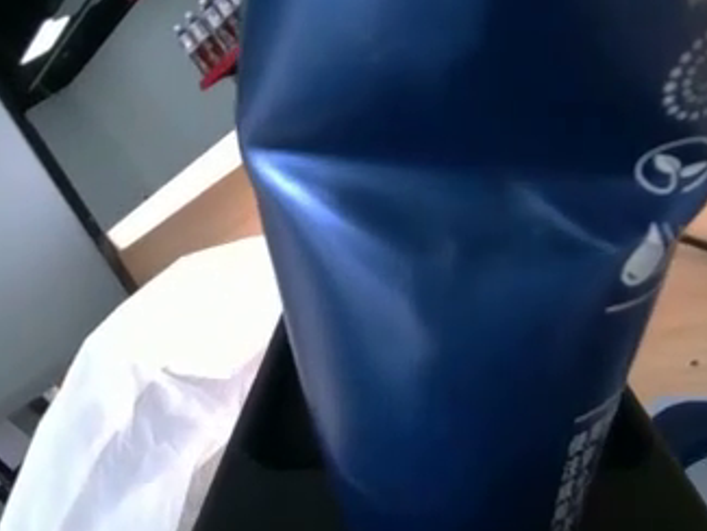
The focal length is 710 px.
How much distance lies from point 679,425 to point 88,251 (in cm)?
51.8

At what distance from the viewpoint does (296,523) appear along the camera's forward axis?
0.238ft

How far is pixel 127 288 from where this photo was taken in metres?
0.58

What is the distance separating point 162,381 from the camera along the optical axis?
1.325ft

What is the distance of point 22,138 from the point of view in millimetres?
562

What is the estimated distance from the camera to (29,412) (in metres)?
0.71

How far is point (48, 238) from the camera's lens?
0.60 meters

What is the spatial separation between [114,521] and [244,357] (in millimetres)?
108

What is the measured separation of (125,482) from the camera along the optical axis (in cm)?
38.7

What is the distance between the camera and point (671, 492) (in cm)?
7.6

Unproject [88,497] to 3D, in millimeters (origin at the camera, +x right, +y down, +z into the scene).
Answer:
(-137, 120, 371)

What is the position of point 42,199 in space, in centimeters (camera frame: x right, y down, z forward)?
(-25.0, -5.3, 58.3)

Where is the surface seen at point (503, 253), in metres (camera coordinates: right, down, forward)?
(0.011, -0.001, 0.051)

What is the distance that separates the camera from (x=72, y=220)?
0.59 m

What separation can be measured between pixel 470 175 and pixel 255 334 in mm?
340
